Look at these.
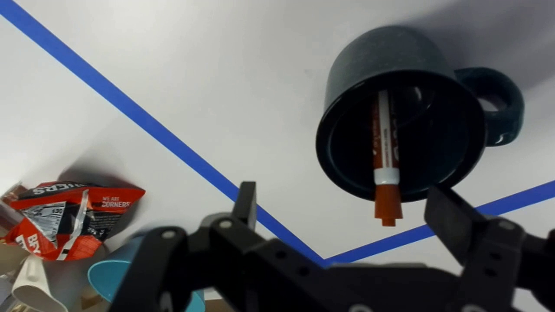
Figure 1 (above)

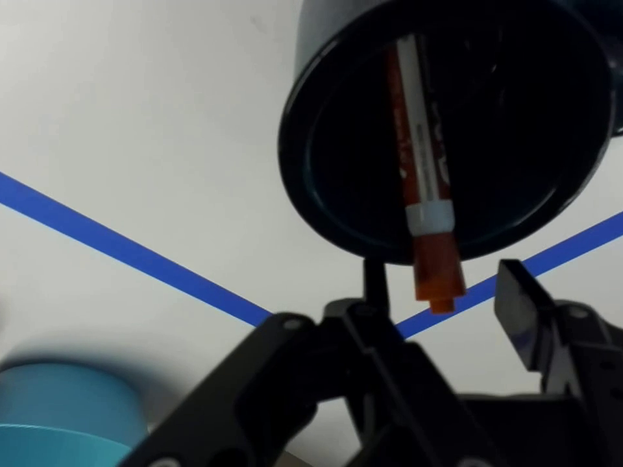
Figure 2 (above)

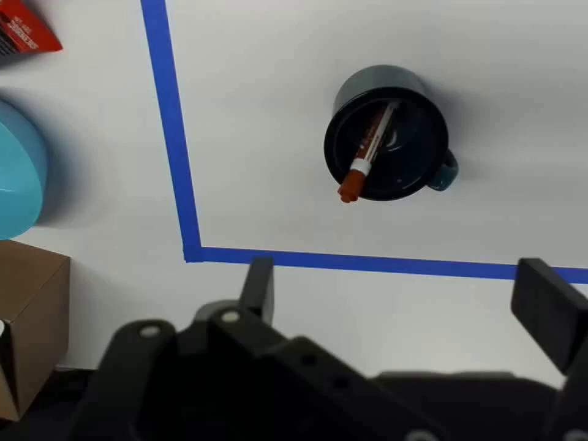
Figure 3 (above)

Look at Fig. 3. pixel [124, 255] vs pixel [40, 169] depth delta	12.5 centimeters
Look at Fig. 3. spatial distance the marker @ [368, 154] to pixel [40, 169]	33.9 centimeters
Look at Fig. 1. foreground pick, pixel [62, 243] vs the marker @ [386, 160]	The marker @ [386, 160]
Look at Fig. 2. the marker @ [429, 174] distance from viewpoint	16.8 centimeters
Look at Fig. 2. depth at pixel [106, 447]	48.9 centimeters
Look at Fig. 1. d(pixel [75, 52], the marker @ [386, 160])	30.1 centimeters
